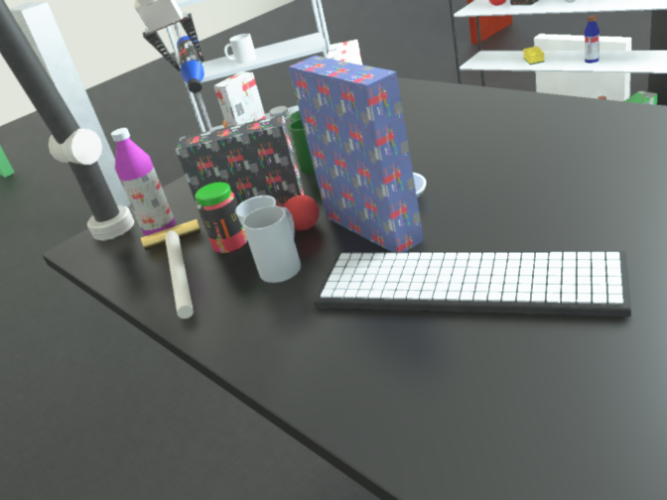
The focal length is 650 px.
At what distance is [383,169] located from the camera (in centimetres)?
96.5

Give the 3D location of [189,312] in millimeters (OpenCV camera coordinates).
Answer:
(-227, 98, 1023)

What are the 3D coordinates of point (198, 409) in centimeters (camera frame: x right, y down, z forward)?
(-40.9, 48.1, 196.1)

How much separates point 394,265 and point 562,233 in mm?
265

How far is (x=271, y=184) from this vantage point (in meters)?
1.237

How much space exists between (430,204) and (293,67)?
0.341 m

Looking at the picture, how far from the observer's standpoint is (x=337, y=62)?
1009mm

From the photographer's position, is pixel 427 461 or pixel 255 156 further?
pixel 255 156

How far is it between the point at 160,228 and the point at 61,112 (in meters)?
0.278

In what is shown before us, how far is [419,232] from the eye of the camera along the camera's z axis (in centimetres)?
105.6

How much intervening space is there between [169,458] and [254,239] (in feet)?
3.457

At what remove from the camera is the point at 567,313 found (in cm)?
84.9

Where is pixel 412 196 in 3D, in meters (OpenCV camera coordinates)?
(0.124, -0.083, 1.020)

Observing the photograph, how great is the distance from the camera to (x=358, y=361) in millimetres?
862

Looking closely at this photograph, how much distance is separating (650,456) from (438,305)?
1.089 feet

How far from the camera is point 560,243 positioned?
0.985 meters

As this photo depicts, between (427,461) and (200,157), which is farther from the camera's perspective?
(200,157)

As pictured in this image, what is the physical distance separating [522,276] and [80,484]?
1.457 m

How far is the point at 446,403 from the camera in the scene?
77.0 cm

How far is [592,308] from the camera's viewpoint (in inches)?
32.81
